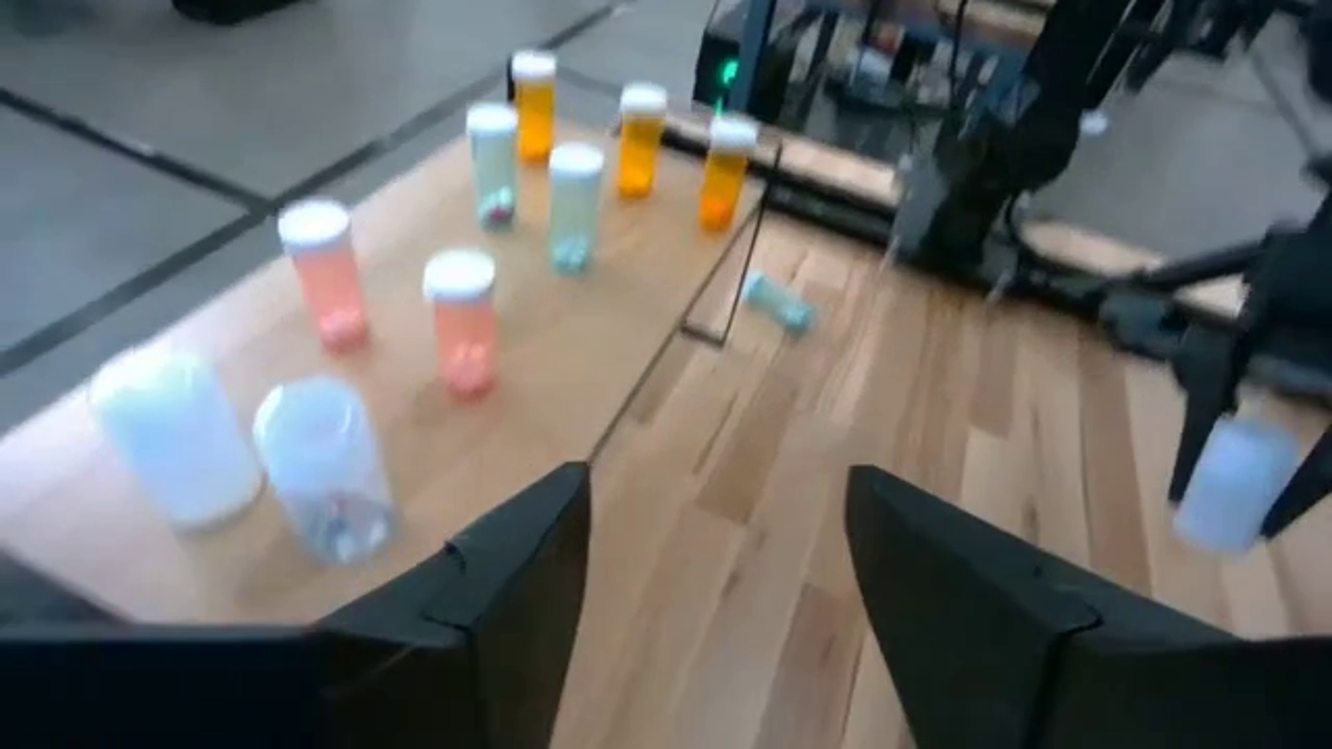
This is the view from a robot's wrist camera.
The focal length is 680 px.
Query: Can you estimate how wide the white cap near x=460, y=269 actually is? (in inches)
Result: Approximately 1.0 inches.
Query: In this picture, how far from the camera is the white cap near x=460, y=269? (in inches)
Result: Approximately 10.2 inches.
